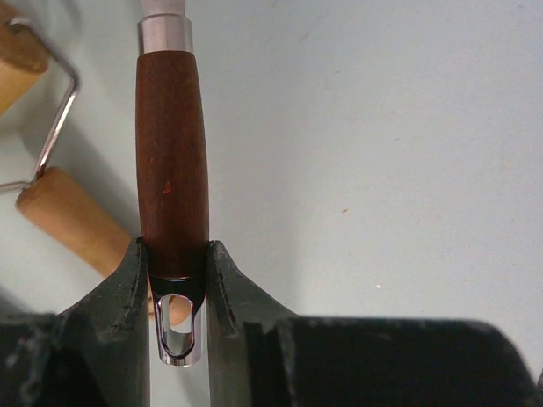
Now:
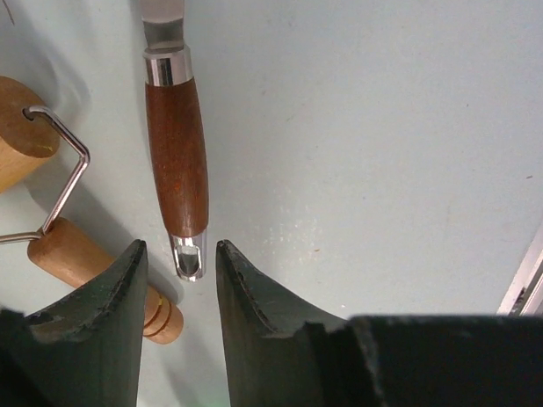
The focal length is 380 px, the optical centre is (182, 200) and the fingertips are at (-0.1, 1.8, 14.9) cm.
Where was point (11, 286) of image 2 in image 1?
[6, 256]
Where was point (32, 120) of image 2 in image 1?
[17, 34]
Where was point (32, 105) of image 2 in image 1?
[15, 17]
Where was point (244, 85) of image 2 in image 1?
out of view
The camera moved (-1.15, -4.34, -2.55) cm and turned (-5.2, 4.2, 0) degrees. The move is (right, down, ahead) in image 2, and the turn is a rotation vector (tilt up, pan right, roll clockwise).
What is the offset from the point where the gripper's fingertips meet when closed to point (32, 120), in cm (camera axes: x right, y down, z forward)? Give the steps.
Same point in image 1: (17, 34)
Lens distortion: small
Corrected for the turn = (17, 34) rotated by (5.2, -4.2, 0) degrees = (-26, -16)
Shift in y = -16 − 120 = -136 px
Pixels from centre = -16 − 200 = -216 px
Depth = (focal length × move down − pixels from centre × move ahead) / shift = (380 × (-4.34) − (-216) × (-2.55)) / (-136) = (-1649.2 − 550.8) / (-136) = -2200 / (-136) = 16.2 cm
Right of the camera = (x − centre x) × depth / focal length = (32 − 182) × 16.2 / 380 = -6.4 cm
Down from the camera = (y − centre y) × depth / focal length = (120 − 200) × 16.2 / 380 = -3.4 cm
From the fingertips = (right, down, depth) − fingertips = (-6.4, -3.4, 16.2) − (-0.1, 1.8, 14.9) = (-6.3, -5.2, 1.3) cm
Would closing now pinch that exact spot? no
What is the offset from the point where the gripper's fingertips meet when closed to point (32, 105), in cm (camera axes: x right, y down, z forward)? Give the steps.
Same point in image 1: (15, 17)
Lens distortion: small
Corrected for the turn = (15, 17) rotated by (5.2, -4.2, 0) degrees = (-29, -36)
Shift in y = -36 − 105 = -141 px
Pixels from centre = -36 − 200 = -236 px
Depth = (focal length × move down − pixels from centre × move ahead) / shift = (380 × (-4.34) − (-236) × (-2.55)) / (-141) = (-1649.2 − 601.8) / (-141) = -2251 / (-141) = 16.0 cm
Right of the camera = (x − centre x) × depth / focal length = (32 − 182) × 16.0 / 380 = -6.3 cm
Down from the camera = (y − centre y) × depth / focal length = (105 − 200) × 16.0 / 380 = -4.0 cm
From the fingertips = (right, down, depth) − fingertips = (-6.3, -4.0, 16.0) − (-0.1, 1.8, 14.9) = (-6.2, -5.8, 1.1) cm
Would closing now pinch that exact spot? no
